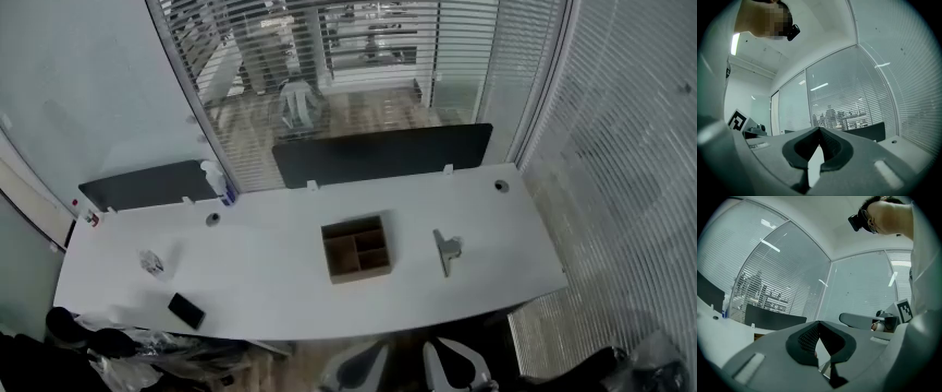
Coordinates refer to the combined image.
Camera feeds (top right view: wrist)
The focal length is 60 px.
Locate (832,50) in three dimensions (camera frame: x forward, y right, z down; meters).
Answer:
(0.946, 0.257, -0.972)

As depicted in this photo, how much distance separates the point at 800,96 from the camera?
109.3 cm

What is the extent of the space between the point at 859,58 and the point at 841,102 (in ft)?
2.525

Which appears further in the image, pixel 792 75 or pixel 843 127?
pixel 792 75

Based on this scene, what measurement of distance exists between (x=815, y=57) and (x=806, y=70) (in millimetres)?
358

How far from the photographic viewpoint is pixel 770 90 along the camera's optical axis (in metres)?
1.962

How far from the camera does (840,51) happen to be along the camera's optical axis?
88.1cm

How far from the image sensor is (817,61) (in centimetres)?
107.0

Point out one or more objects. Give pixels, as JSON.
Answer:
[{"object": "marker cube", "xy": [737, 119]}]

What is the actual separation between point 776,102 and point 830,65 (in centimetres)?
183.1

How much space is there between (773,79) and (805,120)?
8.154ft

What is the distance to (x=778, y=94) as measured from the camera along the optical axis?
156.3 cm

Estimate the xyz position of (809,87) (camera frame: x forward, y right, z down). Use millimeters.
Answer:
(1035, -202, -189)

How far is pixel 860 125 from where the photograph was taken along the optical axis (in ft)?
1.871

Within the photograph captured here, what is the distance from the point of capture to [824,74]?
0.943 meters

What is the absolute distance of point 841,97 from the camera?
758 mm

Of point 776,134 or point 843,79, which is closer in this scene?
point 843,79

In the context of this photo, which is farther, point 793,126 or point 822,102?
point 793,126
